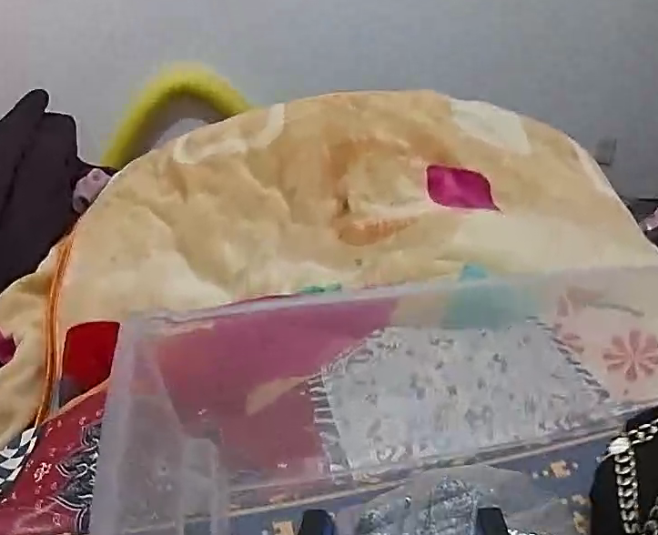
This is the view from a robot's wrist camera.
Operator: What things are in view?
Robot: There is a clear plastic container, a patterned peach blanket, a yellow curved object, dark fabric, red patterned cloth, a metal chain and a pale wall.
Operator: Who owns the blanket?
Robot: I can't tell from the photo who owns it.
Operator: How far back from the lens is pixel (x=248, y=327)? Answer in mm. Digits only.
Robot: 171
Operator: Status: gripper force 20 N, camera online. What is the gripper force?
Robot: 20 N
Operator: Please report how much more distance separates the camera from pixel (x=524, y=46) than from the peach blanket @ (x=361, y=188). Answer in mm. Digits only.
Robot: 801
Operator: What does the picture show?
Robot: A clear plastic container sits in front of a large, soft-looking peach blanket with colourful patches, against a plain pale wall.
